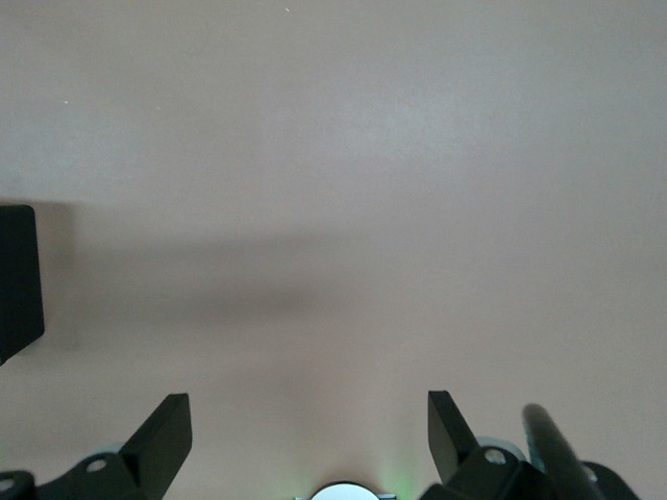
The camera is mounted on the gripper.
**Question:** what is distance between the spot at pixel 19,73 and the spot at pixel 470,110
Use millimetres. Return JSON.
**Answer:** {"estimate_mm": 682}

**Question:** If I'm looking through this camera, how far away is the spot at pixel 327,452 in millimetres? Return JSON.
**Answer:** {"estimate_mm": 723}

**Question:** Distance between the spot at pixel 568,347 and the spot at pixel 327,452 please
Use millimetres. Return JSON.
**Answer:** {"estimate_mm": 456}

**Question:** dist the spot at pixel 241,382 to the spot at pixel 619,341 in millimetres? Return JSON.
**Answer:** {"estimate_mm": 645}

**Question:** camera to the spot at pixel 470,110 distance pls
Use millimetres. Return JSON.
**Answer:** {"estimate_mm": 603}

